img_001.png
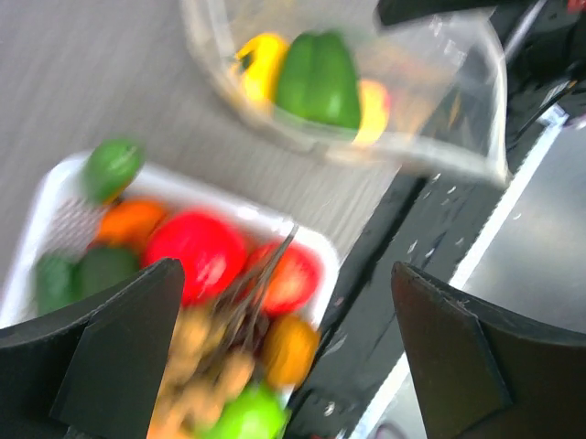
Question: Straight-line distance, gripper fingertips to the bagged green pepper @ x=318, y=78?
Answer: About 199 millimetres.

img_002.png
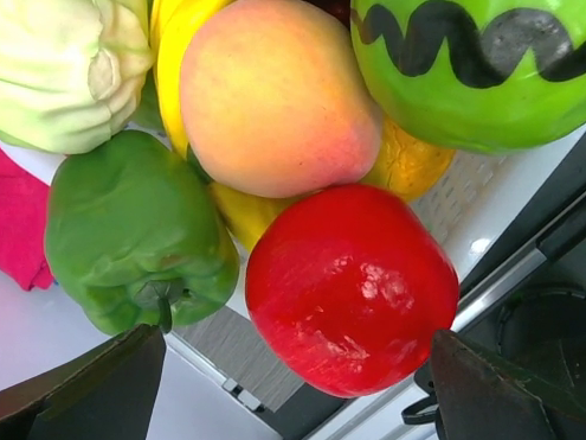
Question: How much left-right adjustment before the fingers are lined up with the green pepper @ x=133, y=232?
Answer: Left by 59 millimetres.

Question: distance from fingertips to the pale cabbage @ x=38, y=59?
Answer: About 129 millimetres.

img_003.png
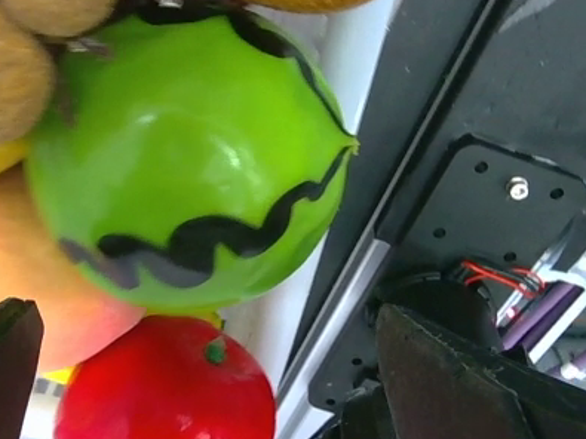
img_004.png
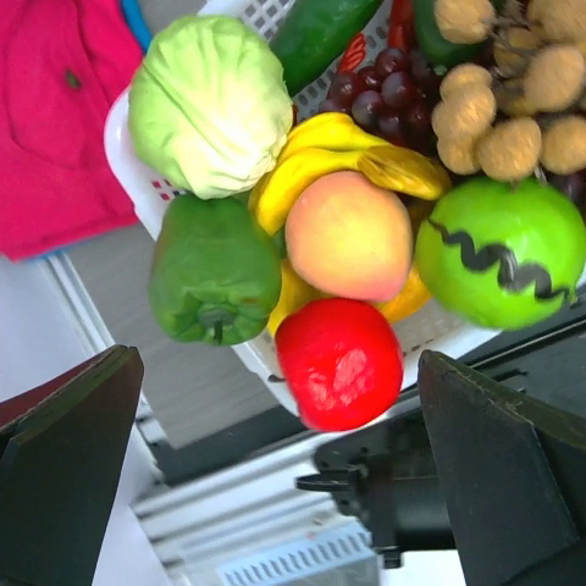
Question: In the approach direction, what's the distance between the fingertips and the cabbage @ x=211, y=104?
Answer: About 148 millimetres.

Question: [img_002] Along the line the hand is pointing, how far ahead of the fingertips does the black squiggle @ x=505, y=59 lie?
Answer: About 23 millimetres.

